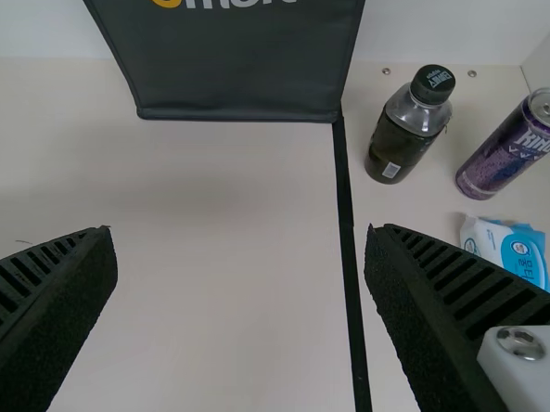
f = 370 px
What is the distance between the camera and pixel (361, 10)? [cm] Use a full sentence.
In this image, the depth of pixel (361, 10) is roughly 39.8 cm.
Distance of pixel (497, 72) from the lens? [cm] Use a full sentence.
Relative to the camera, pixel (497, 72) sits at a depth of 60.7 cm.
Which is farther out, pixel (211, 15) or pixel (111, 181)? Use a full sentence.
Given pixel (211, 15) and pixel (111, 181), the farther one from the lens is pixel (111, 181).
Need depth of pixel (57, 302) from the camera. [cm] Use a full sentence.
From the viewpoint of this photo, pixel (57, 302) is 7.9 cm away.
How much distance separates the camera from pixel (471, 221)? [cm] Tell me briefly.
The depth at pixel (471, 221) is 44.5 cm.
